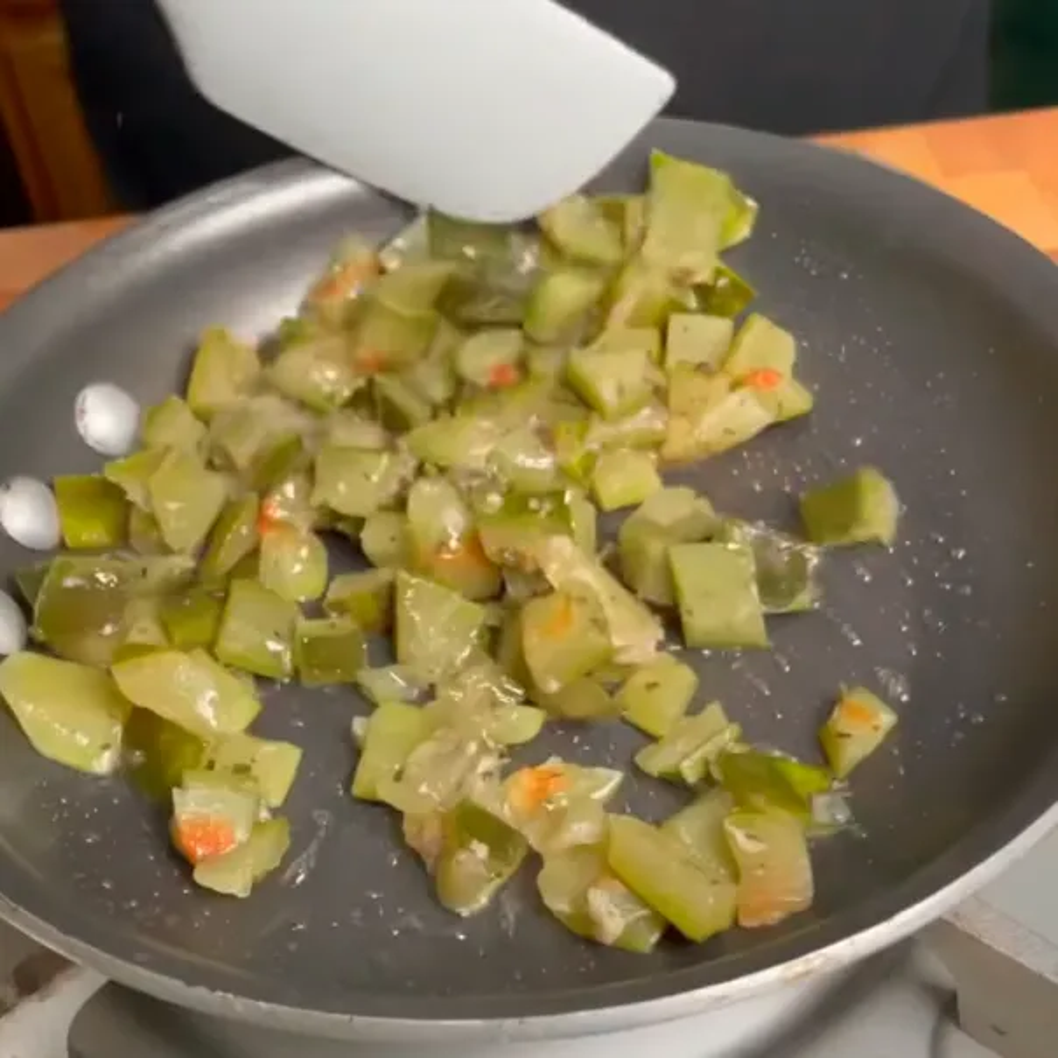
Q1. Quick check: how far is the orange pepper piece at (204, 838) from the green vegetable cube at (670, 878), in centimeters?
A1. 9.6 cm

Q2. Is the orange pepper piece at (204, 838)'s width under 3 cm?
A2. Yes

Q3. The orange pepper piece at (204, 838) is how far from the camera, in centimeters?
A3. 49.9 cm

